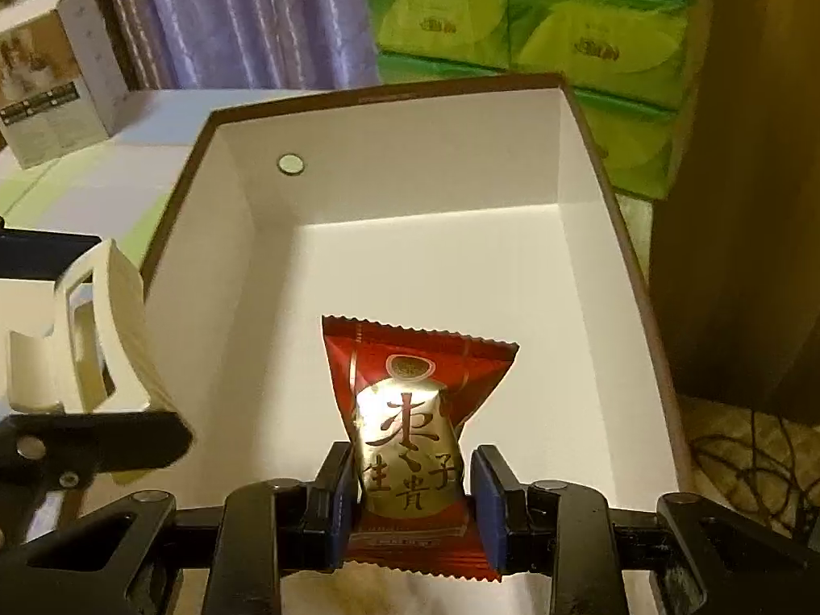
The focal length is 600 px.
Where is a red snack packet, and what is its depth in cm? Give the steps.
Position in the image: (408, 388)
Opposite edges: (402, 568), (420, 331)
Size in the image = √((420 - 402)² + (568 - 331)²) = 238 px
Real size ≈ 4.8 cm
Depth = focal length · real size / size in the image = 600 · 4.8 / 238 = 12.1 cm
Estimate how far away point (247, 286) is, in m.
0.422
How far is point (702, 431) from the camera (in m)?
0.646
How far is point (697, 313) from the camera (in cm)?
67.4
